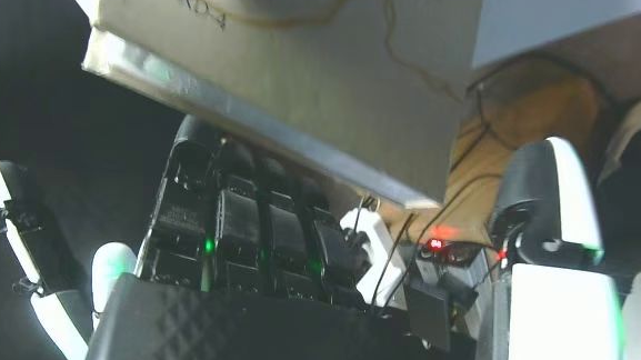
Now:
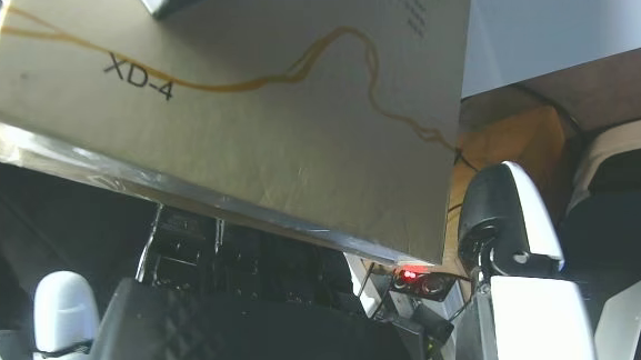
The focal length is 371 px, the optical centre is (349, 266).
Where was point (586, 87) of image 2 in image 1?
[620, 56]
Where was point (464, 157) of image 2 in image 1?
[493, 129]
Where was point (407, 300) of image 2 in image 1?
[432, 268]
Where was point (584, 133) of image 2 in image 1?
[618, 104]
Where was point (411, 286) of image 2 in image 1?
[437, 255]
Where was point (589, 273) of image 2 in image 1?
[620, 250]
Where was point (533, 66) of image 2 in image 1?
[561, 29]
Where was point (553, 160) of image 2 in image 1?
[585, 132]
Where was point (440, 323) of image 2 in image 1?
[465, 290]
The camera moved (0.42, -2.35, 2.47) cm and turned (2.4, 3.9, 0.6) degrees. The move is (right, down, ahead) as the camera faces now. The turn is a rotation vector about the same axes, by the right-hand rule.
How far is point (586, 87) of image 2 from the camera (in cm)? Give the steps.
Same point in image 1: (620, 56)
Lens distortion: too large to triangulate
Estimated depth ≈ 61.1 cm
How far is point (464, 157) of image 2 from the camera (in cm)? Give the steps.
Same point in image 1: (493, 129)
Lens distortion: small
Corrected for the turn = (493, 129) rotated by (-2.4, -3.9, -0.6) degrees = (462, 148)
Parallax in y = 148 - 157 = -9 px, too small to triangulate
Estimated depth ≈ 67.5 cm
